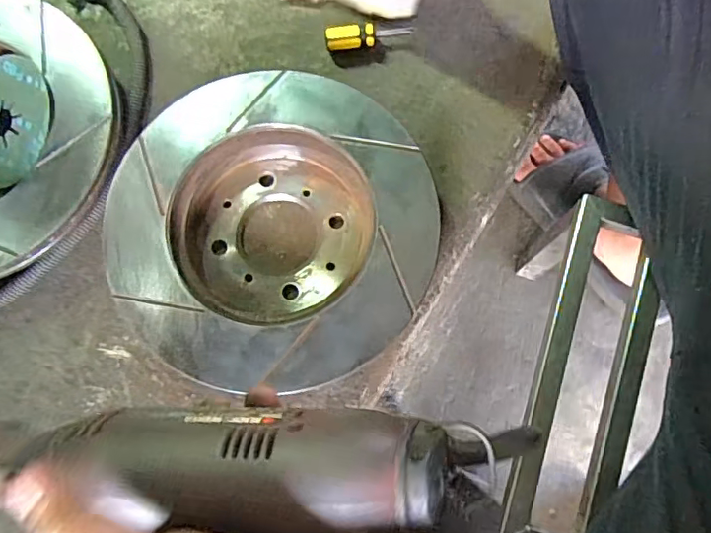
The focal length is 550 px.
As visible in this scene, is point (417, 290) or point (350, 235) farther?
point (350, 235)

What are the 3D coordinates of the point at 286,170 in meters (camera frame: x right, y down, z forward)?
(-0.059, -0.082, 0.469)

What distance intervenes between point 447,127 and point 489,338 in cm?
29.5

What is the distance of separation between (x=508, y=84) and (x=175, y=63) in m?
0.304

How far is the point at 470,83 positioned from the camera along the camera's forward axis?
1.626 feet

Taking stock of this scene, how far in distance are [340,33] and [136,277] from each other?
0.887 ft

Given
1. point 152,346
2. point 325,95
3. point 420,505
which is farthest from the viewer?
point 325,95

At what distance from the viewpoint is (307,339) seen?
0.398m

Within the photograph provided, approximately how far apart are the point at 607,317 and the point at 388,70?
0.406 m

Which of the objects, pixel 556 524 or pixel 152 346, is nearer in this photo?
pixel 152 346

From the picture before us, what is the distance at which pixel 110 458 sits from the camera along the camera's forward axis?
20.0cm

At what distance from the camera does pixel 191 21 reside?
0.512 meters

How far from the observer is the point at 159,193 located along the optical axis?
427 millimetres

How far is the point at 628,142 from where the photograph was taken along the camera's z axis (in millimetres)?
398

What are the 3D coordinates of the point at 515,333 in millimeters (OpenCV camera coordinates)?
(196, 82, 674)

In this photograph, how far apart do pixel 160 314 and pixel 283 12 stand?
302 millimetres

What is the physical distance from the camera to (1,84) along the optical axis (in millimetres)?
460

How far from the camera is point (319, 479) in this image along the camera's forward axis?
184mm

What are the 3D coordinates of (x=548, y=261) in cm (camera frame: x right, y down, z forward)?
(21.5, -0.5, 60.8)

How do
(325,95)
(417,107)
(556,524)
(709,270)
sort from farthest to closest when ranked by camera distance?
1. (556,524)
2. (417,107)
3. (325,95)
4. (709,270)

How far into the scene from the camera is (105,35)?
50.4 cm

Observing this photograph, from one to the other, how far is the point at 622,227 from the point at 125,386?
0.439m

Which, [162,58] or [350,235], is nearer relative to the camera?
[350,235]
